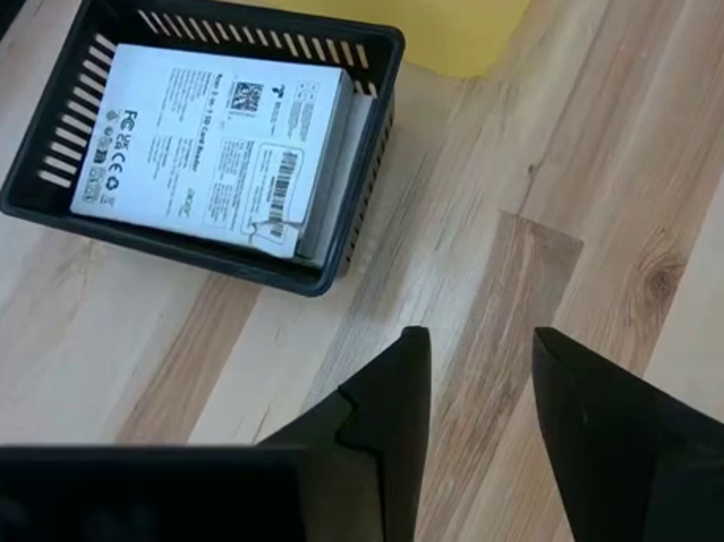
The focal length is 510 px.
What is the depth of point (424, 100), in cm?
25.7
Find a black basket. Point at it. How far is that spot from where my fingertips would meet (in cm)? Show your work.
Where the fingertips would meet: pixel (486, 352), depth ≈ 11.0 cm
Black basket: pixel (127, 15), depth ≈ 23.7 cm
Ahead = object depth - fingertip depth = 23.7 - 11.0 = 12.7 cm
Right of the fingertips ≈ -15.6 cm
Down from the fingertips ≈ -13.5 cm
Straight-line distance = √(ahead² + right² + down²) = √(12.7² + (-15.6)² + (-13.5)²) = 24.2 cm
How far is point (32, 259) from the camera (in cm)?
26.9
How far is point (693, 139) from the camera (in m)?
0.235
